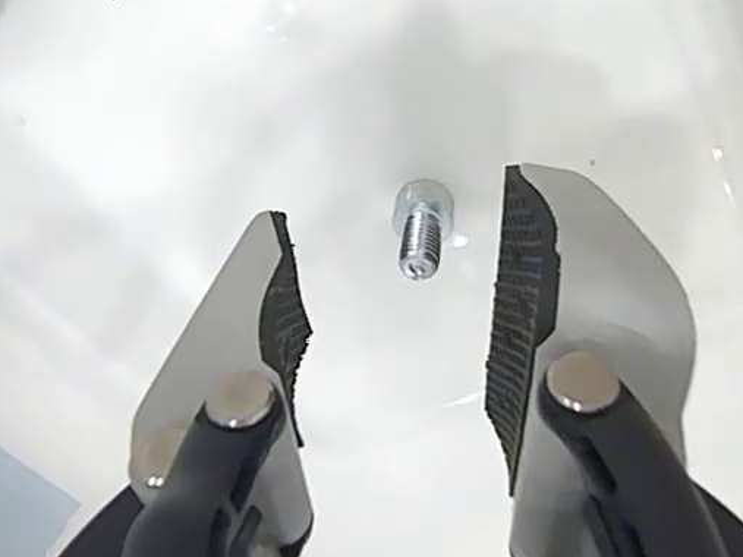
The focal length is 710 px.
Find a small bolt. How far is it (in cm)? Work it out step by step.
Pixel: (418, 235)
Edge pixels: (422, 179), (422, 280)
Size in pixels = 280 - 179 = 101 px
True size ≈ 2.1 cm
Depth = focal length * true size / size in pixels = 710 * 2.1 / 101 = 14.8 cm
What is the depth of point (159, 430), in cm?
8.6
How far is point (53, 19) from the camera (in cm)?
13.1
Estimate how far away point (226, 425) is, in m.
0.085
